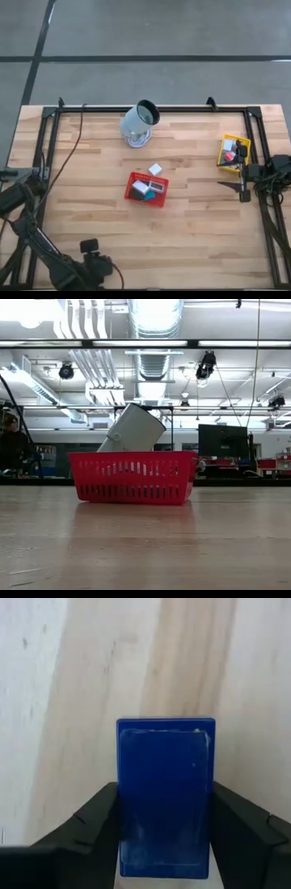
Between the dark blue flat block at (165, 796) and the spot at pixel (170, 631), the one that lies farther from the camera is the spot at pixel (170, 631).
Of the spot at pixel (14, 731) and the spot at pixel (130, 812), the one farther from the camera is the spot at pixel (14, 731).
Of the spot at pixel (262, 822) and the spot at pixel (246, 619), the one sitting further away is the spot at pixel (246, 619).
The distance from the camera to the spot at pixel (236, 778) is 11.2 centimetres.
